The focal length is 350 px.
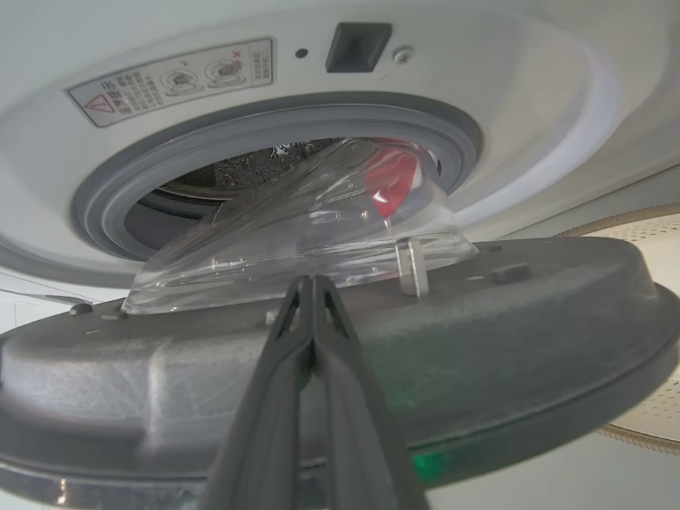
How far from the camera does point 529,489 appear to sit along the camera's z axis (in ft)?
1.875

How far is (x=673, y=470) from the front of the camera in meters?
0.405

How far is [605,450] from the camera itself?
18.72 inches

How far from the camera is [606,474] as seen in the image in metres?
0.470

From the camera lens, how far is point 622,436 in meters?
0.445

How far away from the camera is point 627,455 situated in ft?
1.478

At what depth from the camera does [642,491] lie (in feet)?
1.412
